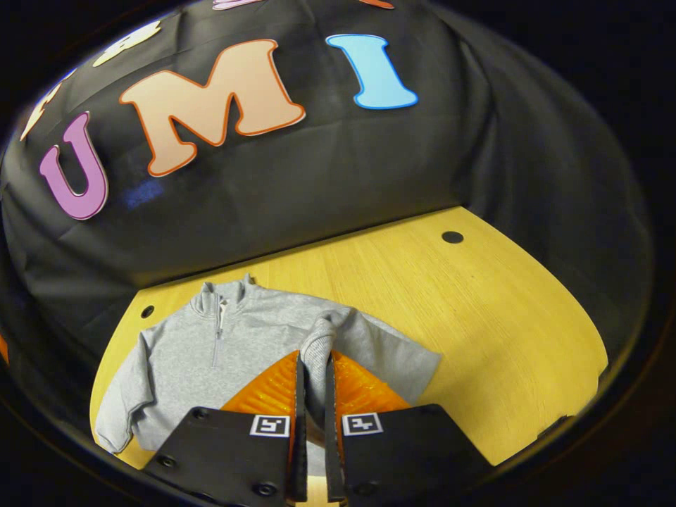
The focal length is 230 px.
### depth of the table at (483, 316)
Estimated at 322 mm.

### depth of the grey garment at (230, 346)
Estimated at 343 mm.

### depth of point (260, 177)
Estimated at 456 mm.

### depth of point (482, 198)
Estimated at 610 mm.

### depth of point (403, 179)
Estimated at 528 mm.

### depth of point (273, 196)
Estimated at 490 mm.

